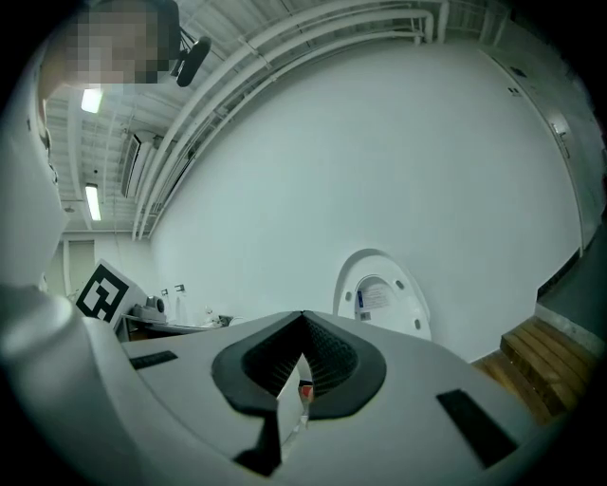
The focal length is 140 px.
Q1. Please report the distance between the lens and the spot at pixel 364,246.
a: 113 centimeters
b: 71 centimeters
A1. b: 71 centimeters

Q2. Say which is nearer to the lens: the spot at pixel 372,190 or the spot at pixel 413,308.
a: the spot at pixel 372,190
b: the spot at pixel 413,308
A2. b: the spot at pixel 413,308

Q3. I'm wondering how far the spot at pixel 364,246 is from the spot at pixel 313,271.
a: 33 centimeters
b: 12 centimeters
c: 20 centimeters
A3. a: 33 centimeters

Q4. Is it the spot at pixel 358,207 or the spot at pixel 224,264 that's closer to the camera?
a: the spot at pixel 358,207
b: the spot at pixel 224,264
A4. a: the spot at pixel 358,207

